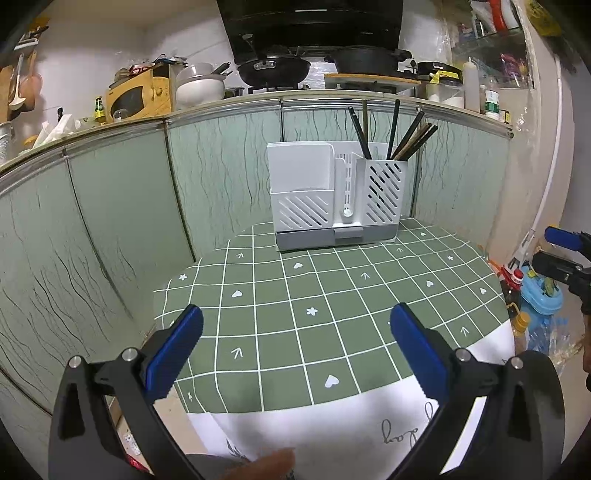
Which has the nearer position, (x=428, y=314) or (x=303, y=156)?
(x=428, y=314)

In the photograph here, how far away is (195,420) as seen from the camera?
17.8cm

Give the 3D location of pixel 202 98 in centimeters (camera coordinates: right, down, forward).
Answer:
(-32.3, -51.4, 62.5)

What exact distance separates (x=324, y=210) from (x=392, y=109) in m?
0.491

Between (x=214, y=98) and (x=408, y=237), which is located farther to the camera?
(x=214, y=98)

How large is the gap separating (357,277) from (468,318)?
0.189m

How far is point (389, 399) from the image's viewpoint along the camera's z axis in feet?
0.573

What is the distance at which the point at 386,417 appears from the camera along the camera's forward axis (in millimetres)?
158

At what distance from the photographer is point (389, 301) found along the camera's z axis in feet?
0.952

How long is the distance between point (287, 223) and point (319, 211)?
59 millimetres

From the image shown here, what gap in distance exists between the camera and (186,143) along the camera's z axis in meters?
0.708

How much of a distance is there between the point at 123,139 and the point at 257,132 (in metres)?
0.445

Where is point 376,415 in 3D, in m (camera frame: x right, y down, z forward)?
(0.077, 0.163, 0.161)

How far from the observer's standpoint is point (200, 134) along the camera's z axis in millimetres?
688

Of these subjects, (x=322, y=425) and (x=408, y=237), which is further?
(x=408, y=237)

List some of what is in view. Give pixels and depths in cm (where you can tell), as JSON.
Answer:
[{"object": "pale green cabinet panels", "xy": [129, 207], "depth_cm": 57.1}, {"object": "green checked tablecloth", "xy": [332, 295], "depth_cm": 30.7}, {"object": "dark chopsticks", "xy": [393, 132]}]

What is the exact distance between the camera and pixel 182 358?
0.262ft

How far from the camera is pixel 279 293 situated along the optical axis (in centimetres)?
31.9
